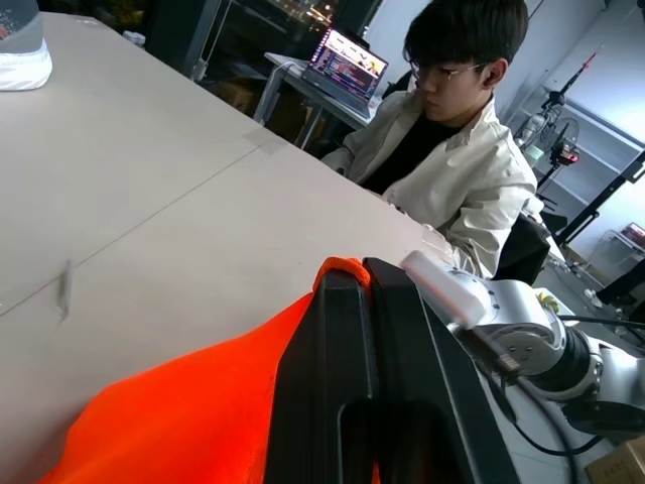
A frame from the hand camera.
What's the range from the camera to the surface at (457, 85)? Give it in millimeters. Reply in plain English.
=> The surface at (457, 85) appears at a camera distance of 774 millimeters.
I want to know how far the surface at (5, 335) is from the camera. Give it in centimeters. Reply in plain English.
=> The surface at (5, 335) sits 22.6 centimeters from the camera.
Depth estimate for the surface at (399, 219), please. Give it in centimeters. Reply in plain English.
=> The surface at (399, 219) appears at a camera distance of 72.3 centimeters.
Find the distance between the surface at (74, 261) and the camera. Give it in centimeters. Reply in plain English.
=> The surface at (74, 261) is at a depth of 28.8 centimeters.
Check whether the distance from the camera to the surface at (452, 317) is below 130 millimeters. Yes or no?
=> No.
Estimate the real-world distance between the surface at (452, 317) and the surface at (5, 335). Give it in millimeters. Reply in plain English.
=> Measured point to point, the surface at (452, 317) and the surface at (5, 335) are 265 millimeters apart.
